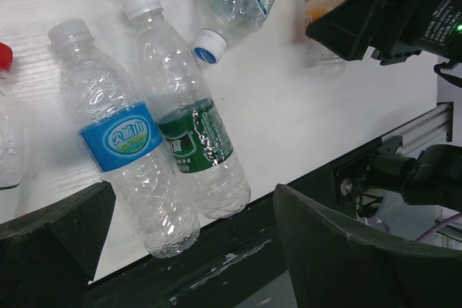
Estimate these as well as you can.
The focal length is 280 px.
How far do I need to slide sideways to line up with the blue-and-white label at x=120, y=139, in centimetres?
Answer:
left 6.1 centimetres
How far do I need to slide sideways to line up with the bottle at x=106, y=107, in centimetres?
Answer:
left 7.0 centimetres
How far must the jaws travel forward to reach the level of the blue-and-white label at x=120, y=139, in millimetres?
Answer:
roughly 70 millimetres
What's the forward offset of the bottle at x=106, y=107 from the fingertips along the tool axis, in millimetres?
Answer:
roughly 84 millimetres
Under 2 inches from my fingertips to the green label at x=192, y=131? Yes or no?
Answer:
no
